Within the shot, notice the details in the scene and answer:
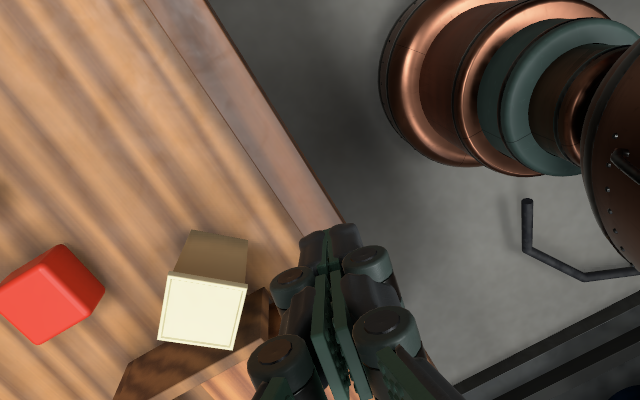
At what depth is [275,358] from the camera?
0.353ft

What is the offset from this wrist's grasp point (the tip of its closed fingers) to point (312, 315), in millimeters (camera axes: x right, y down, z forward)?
(-9, 4, -46)

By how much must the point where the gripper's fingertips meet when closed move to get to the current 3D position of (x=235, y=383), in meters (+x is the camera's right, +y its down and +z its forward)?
(-0.108, 0.193, 0.362)

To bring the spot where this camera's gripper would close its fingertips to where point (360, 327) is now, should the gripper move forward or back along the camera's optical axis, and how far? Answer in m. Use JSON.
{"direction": "back", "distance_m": 0.061}

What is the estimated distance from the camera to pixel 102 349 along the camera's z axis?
1.991 feet

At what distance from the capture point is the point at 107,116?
496mm

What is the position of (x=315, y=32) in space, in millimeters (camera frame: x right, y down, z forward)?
(-13, -487, 1283)

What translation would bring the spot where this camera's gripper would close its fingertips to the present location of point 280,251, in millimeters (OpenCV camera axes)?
(-58, 39, 409)

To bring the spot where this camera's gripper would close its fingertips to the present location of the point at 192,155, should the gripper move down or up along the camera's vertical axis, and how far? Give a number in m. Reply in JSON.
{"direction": "up", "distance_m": 0.081}

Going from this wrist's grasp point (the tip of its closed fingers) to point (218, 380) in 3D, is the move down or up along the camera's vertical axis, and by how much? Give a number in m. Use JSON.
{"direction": "down", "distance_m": 0.188}

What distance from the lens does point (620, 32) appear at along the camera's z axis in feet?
2.553

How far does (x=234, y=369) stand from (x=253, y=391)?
4.1cm

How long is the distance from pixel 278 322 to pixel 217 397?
11.5 cm

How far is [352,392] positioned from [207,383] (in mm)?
179

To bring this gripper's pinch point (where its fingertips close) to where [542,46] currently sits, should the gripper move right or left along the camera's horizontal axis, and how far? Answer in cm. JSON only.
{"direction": "right", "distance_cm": 38.5}

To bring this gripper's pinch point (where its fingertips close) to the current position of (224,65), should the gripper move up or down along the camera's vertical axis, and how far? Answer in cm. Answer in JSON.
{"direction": "up", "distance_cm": 16.6}

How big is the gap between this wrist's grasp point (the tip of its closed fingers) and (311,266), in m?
0.020

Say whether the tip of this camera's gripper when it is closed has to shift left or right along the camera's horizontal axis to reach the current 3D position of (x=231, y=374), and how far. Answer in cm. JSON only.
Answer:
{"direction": "left", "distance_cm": 11.2}

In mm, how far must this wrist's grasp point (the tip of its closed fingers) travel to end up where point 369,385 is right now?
55

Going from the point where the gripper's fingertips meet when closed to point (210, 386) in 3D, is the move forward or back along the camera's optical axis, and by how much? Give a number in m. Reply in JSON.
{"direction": "forward", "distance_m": 0.360}
